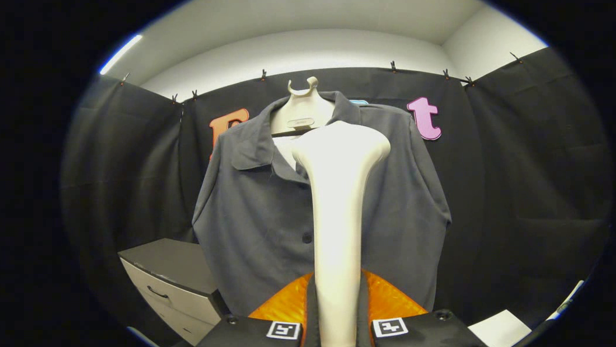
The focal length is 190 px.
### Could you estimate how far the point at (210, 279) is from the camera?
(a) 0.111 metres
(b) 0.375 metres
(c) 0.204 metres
(b)

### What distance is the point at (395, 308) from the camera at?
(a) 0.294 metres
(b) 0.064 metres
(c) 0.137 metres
(b)

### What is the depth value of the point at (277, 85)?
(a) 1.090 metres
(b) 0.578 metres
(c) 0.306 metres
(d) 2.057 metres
(a)

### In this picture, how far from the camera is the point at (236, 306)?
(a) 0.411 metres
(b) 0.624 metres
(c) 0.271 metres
(c)

